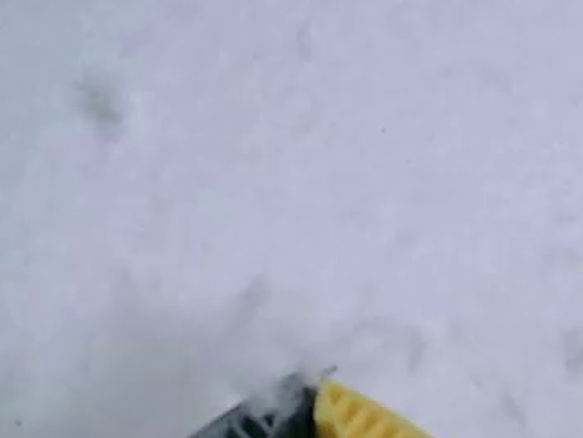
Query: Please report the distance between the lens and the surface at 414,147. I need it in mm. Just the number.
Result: 177
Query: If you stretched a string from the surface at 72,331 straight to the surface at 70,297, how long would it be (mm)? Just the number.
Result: 8
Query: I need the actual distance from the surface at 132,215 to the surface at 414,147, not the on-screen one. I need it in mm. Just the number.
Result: 68
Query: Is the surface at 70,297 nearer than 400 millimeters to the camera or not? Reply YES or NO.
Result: YES
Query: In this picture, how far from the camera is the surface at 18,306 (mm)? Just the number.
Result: 163
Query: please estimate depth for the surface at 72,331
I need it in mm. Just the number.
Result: 161
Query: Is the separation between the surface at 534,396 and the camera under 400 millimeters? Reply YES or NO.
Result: YES
